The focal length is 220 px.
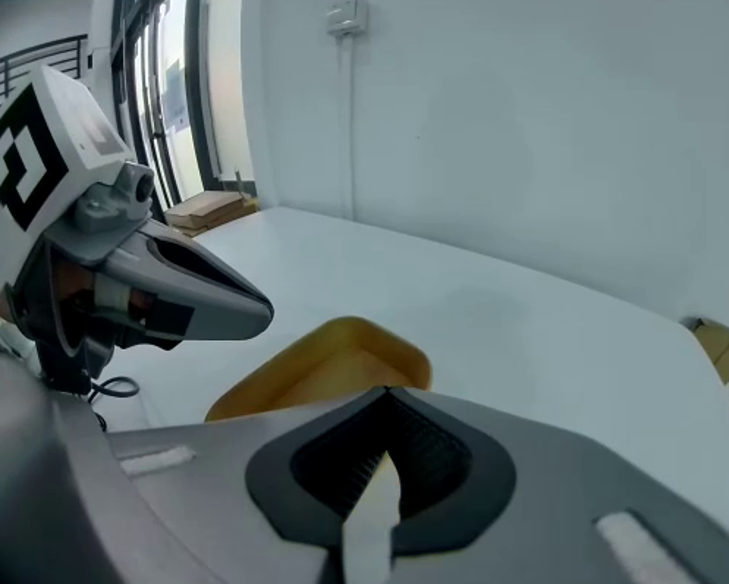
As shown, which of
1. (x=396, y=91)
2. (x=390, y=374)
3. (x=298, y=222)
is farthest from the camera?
(x=298, y=222)

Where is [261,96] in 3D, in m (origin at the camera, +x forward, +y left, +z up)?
(0.466, 0.301, 0.531)

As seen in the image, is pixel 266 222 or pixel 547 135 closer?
pixel 547 135

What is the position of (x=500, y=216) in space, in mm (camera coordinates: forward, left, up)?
(400, -286, 160)

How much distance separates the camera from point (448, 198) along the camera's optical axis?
0.437 m

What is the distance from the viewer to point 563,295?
280 mm

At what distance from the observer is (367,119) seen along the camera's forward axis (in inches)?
16.39

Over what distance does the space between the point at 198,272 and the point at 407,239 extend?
38.3cm

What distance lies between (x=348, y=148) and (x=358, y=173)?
65 millimetres

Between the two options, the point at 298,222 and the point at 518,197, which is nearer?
the point at 518,197

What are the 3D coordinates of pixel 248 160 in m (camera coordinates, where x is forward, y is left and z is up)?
(1.045, 0.648, 0.700)

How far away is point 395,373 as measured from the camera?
0.205 meters

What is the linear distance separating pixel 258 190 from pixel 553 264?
869mm

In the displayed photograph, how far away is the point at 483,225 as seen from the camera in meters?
0.430

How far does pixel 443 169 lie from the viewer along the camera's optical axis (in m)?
0.406

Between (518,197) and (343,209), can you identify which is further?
(343,209)

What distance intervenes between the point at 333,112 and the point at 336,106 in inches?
0.63

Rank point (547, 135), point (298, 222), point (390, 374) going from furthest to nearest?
point (298, 222), point (547, 135), point (390, 374)

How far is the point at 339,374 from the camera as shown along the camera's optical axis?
0.208m

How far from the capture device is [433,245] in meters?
0.426

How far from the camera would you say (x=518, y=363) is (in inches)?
8.10

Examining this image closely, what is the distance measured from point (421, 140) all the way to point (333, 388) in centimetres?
47.1

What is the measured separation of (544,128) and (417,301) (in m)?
0.398
